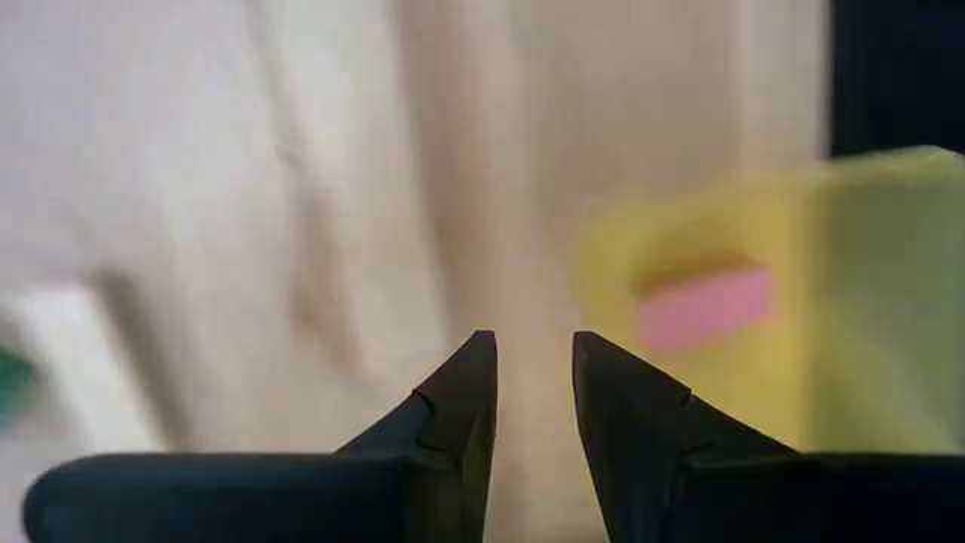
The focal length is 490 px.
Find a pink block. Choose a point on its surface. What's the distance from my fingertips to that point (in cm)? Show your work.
Where the fingertips would meet: at (531, 361), depth ≈ 11.0 cm
Pink block: at (718, 302), depth ≈ 21.6 cm
Forward = object depth - fingertip depth = 21.6 - 11.0 = 10.6 cm
Right of the fingertips ≈ 9.3 cm
Down from the fingertips ≈ -0.7 cm
Total distance = sqrt(forward^2 + right^2 + down^2) = sqrt(10.6^2 + 9.3^2 + (-0.7)^2) = 14.1 cm
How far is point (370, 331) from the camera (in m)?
0.20
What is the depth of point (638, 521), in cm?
7.0
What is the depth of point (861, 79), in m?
0.22
